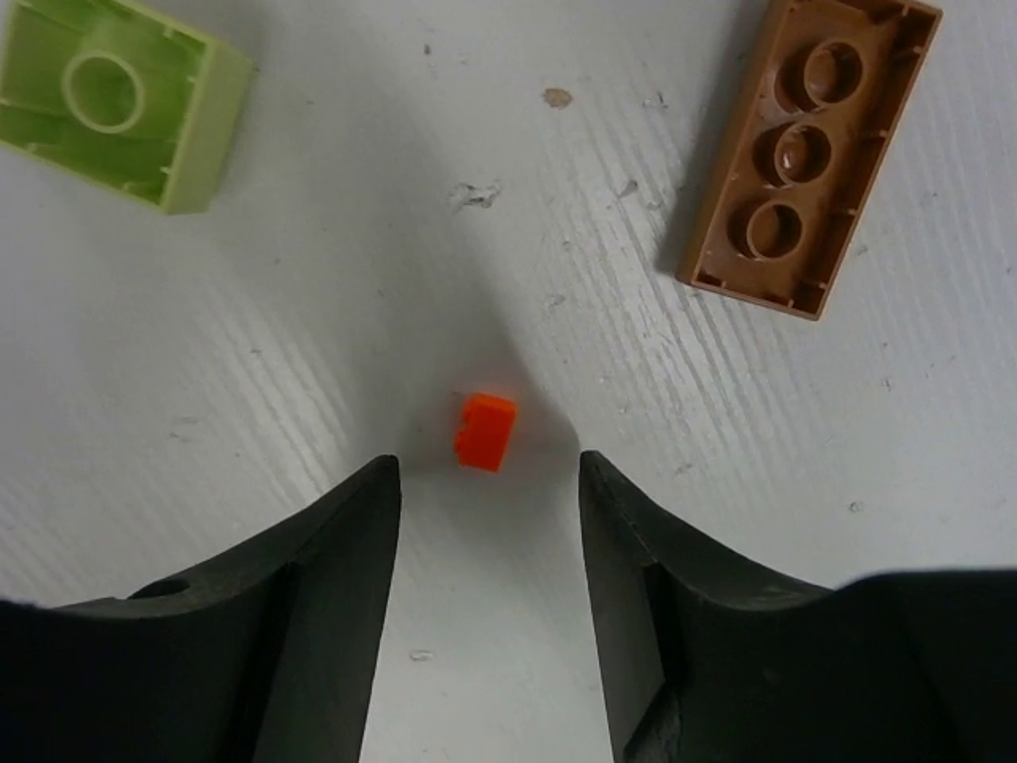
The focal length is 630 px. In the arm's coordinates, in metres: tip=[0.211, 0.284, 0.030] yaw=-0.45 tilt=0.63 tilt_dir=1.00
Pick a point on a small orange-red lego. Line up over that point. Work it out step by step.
Small orange-red lego: at (488, 417)
Spot straight below the gripper: (489, 467)
Gap right in the image ~ 0.000 m
Gap up in the image ~ 0.012 m
Image right, in the arm's axes = (cos(yaw), sin(yaw)) = (cos(-0.45), sin(-0.45)) = (0.900, -0.435)
Image up, in the arm's axes = (-sin(yaw), cos(yaw)) = (0.435, 0.900)
Move = gap right * image right + gap up * image up = 0.000 * (0.900, -0.435) + 0.012 * (0.435, 0.900) = (0.005, 0.011) m
New position = tip + move = (0.211, 0.284) + (0.005, 0.011) = (0.216, 0.295) m
Distance to move = sqrt(0.005**2 + 0.011**2) = 0.012 m
Lined up before the move (within 0.02 m)? 0.012 < 0.02, so yes
